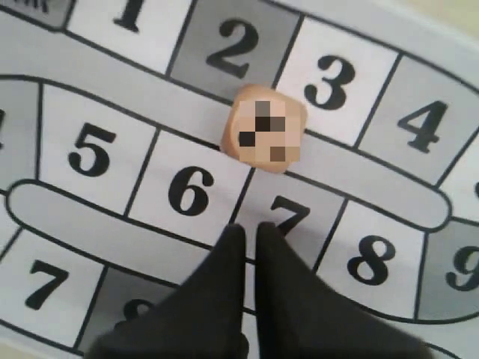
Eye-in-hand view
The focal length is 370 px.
**Measure the die located at (265, 126) to the board located at (120, 188), straight line.**
Approx. 7.6 centimeters.

**How much jaw opening does the die require?**
Approx. 2.8 centimeters.

